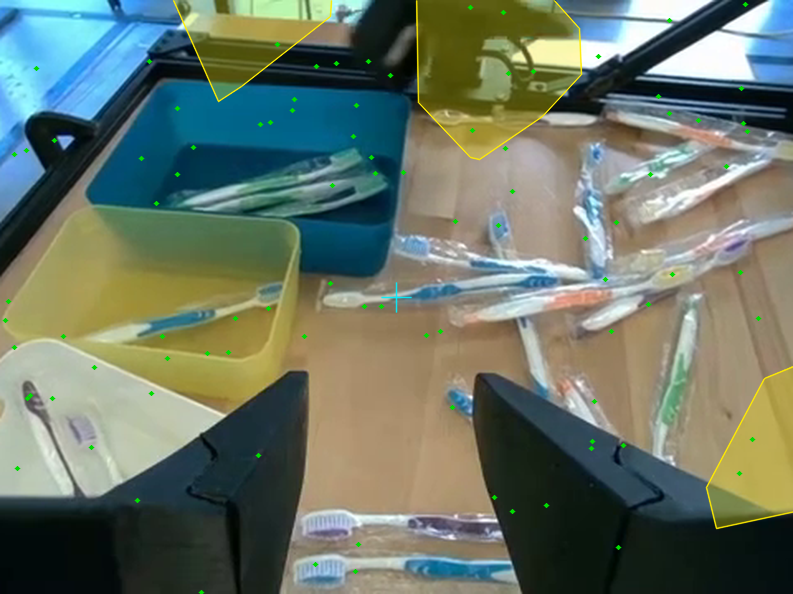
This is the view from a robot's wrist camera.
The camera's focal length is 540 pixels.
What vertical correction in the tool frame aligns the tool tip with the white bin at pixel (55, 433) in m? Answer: 0.134 down
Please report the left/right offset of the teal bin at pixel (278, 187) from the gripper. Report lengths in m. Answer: 0.070 to the left
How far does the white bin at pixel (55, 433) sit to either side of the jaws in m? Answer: 0.188 to the left
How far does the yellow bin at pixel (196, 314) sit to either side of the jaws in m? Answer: 0.124 to the left
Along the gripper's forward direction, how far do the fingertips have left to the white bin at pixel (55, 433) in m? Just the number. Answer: 0.185
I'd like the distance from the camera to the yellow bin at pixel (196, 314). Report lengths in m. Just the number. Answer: 0.419
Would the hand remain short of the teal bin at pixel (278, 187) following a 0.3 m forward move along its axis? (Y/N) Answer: Y
